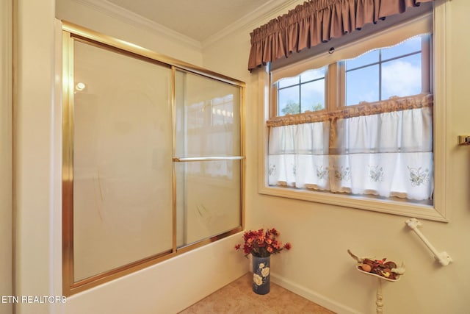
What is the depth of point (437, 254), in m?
1.141
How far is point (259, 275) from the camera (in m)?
1.757
